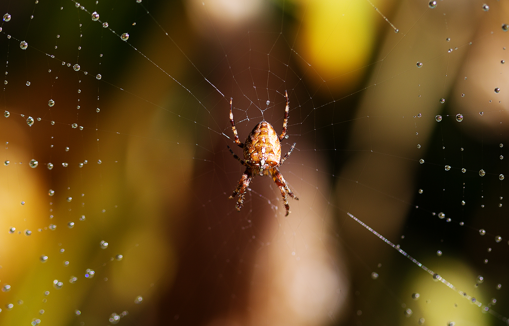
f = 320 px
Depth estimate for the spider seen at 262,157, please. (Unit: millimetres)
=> about 63 millimetres
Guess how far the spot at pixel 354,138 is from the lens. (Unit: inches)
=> about 2.7 inches
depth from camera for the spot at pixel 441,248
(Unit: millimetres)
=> about 64 millimetres
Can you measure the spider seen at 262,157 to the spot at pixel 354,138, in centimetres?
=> about 2.1 centimetres
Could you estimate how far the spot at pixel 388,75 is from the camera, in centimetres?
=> about 6.4 centimetres
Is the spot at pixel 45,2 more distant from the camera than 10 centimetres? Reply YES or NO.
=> NO
